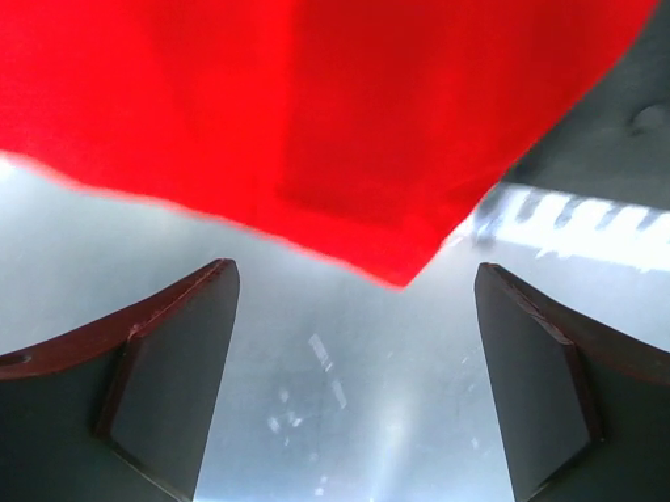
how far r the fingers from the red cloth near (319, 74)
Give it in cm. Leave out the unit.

6.2

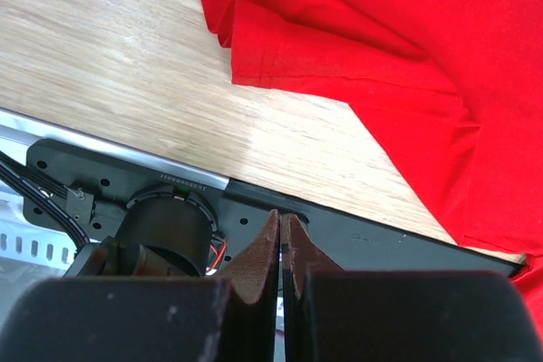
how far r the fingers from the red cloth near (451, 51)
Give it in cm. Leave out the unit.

16.0

